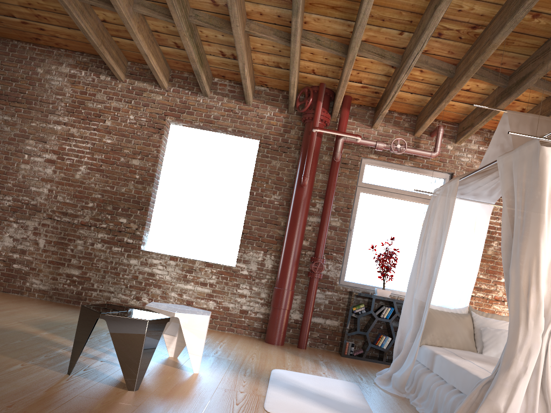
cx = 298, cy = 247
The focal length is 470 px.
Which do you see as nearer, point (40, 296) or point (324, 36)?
point (324, 36)

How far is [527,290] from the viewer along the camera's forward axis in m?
2.97

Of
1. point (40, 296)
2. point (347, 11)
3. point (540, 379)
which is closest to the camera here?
point (540, 379)

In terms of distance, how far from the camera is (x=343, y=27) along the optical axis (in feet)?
15.6

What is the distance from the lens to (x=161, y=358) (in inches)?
167

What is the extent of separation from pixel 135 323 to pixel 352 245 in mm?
3853

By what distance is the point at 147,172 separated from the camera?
6419mm

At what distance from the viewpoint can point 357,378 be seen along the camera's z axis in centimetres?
494

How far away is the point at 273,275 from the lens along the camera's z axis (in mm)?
6406

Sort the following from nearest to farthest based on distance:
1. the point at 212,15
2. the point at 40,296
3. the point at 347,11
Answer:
the point at 347,11 → the point at 212,15 → the point at 40,296

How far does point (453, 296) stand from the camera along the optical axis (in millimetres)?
5130

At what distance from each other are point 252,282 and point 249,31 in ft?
10.1

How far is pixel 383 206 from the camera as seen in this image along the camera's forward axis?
21.6 ft

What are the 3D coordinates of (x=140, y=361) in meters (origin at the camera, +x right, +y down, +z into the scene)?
(-1.07, 0.77, 3.20)

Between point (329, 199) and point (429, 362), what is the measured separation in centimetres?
261

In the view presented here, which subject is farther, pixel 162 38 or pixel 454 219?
pixel 162 38

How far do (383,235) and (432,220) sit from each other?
1765 mm

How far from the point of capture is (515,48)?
4575 millimetres

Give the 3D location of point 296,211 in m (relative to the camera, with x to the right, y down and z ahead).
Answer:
(-0.04, -0.46, 6.14)

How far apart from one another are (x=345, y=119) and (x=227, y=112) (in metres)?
1.61

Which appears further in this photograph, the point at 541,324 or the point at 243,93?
the point at 243,93

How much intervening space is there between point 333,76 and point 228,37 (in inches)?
52.6

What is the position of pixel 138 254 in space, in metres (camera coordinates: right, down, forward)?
(-2.16, 0.10, 6.37)
